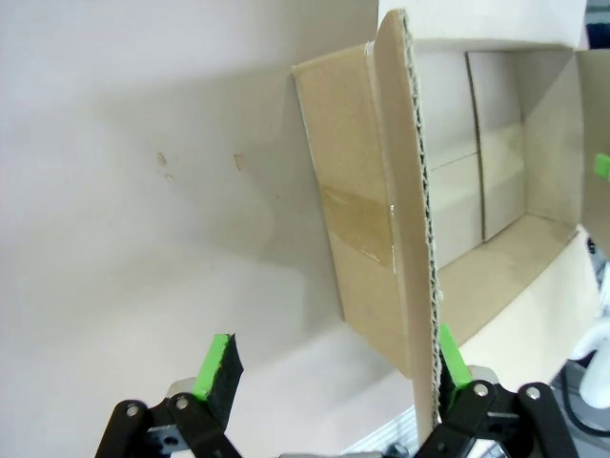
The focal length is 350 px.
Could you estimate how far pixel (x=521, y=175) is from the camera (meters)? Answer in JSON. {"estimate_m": 0.431}
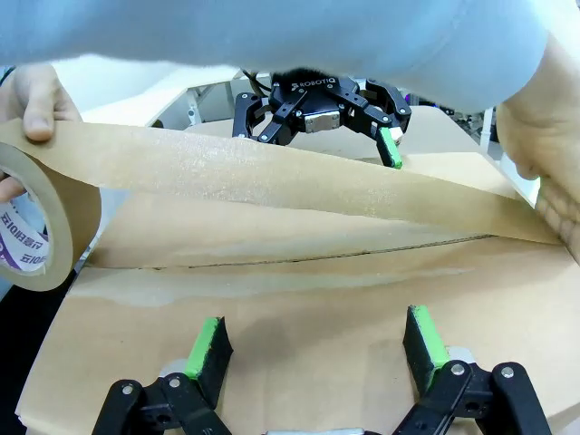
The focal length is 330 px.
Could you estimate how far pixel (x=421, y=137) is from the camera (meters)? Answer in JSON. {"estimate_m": 0.549}
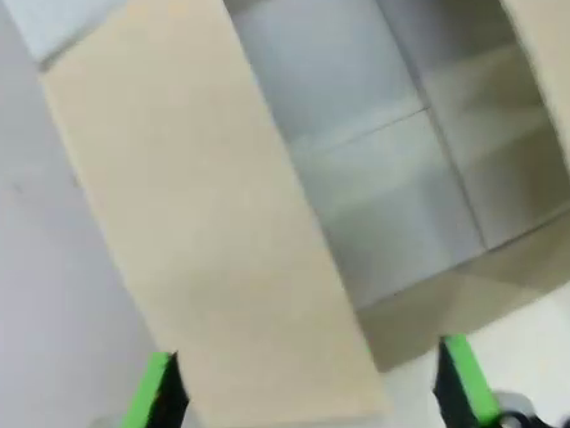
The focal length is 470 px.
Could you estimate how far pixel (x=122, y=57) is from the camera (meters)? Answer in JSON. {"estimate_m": 0.218}
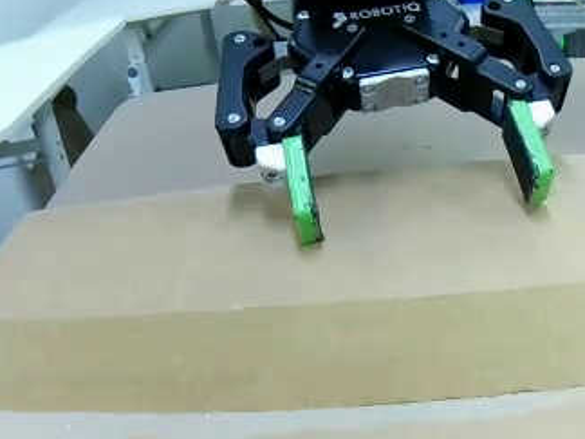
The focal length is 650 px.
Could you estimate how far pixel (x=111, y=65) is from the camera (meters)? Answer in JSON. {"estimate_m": 2.678}
